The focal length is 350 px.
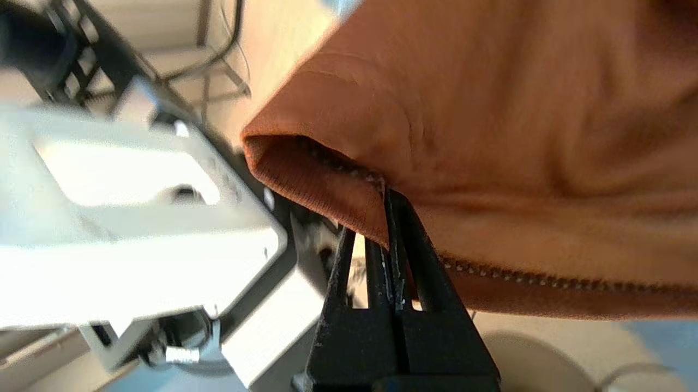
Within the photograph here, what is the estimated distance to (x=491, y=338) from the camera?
1037 mm
